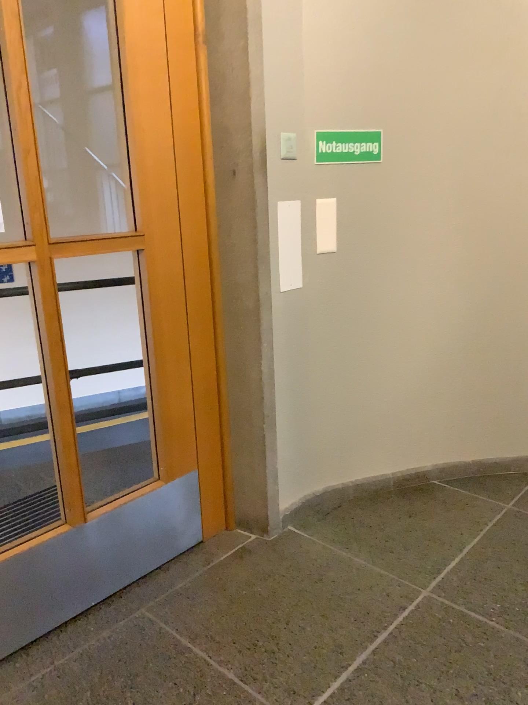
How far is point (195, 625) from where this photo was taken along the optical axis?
6.18ft

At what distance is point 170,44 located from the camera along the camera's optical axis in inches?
75.3

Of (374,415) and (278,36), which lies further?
(374,415)

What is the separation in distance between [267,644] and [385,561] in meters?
0.59

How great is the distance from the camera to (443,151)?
2.39 metres

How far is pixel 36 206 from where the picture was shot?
165 centimetres

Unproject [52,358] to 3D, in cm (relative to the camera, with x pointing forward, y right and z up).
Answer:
(175, -63, -4)

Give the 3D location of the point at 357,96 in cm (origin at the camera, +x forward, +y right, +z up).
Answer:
(224, 36, 95)

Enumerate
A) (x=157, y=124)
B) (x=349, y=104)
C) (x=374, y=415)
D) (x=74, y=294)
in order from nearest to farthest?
(x=157, y=124), (x=349, y=104), (x=374, y=415), (x=74, y=294)

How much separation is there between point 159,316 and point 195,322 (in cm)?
19

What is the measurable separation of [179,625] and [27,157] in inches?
59.1

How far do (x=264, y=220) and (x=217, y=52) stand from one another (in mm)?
564

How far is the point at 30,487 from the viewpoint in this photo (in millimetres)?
2846

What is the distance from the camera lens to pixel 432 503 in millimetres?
2525

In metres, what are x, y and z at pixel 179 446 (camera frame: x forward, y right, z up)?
(2.19, -0.32, -0.38)

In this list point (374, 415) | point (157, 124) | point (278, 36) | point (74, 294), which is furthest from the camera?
point (74, 294)

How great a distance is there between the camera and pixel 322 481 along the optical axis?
257 cm

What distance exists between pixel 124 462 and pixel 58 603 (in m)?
1.13

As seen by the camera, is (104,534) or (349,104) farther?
(349,104)

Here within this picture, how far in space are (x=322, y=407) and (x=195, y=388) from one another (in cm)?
59

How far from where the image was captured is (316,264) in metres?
2.31

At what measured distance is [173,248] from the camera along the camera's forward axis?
199cm
